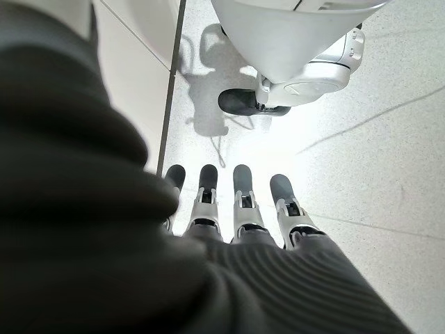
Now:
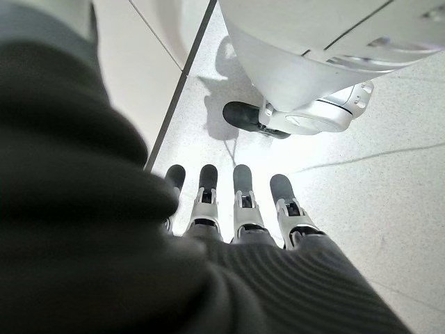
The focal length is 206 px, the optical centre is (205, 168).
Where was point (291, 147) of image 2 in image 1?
[292, 122]
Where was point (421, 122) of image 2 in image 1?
[414, 67]
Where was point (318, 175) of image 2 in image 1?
[325, 142]
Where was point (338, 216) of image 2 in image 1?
[355, 177]
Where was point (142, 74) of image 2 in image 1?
[134, 83]
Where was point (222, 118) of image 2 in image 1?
[219, 109]
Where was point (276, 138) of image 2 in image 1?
[276, 116]
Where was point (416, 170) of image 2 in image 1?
[420, 114]
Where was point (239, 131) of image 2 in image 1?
[237, 118]
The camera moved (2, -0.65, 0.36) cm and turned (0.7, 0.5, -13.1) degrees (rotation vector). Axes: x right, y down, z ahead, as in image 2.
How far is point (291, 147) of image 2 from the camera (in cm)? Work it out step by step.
Match in image 1: (292, 122)
Lens distortion: small
With the camera's turn undone = (292, 122) rotated by (-0.7, -0.5, 13.1) degrees = (298, 145)
Shift in x = 298 - 291 = 7 px, too small to triangulate
Estimated depth ≈ 51.0 cm
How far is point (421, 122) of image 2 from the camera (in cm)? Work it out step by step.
Match in image 1: (414, 67)
Lens distortion: small
With the camera's turn undone = (414, 67) rotated by (-0.7, -0.5, 13.1) degrees = (426, 120)
Shift in x = 426 - 421 = 5 px, too small to triangulate
Estimated depth ≈ 46.6 cm
